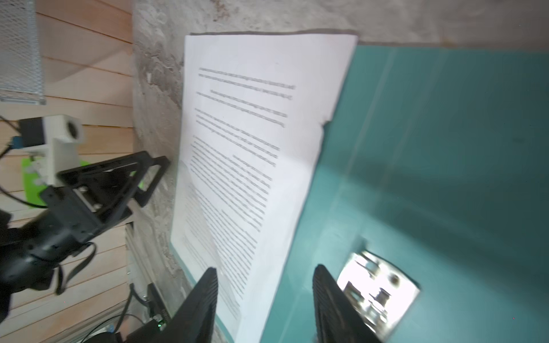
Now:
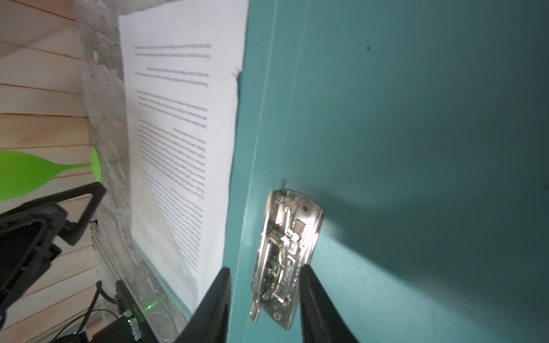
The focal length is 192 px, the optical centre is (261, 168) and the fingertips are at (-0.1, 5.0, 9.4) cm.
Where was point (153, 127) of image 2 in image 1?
[210, 148]
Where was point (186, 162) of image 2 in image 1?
[245, 192]
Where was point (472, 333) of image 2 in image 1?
out of view
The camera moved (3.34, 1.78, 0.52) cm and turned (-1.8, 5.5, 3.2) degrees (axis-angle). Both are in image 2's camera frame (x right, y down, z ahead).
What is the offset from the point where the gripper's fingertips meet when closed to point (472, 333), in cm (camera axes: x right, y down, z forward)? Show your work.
Same point in image 1: out of view, so can't triangulate
Depth ~ 7.9 cm
Right of the camera ~ 8.7 cm
Down from the camera ~ 6.3 cm
From the fingertips = (right, down, depth) - fingertips = (8.7, 6.3, 7.9) - (-0.1, 5.0, 9.4) = (8.8, 1.3, -1.5) cm
Would closing now pinch that exact spot? no
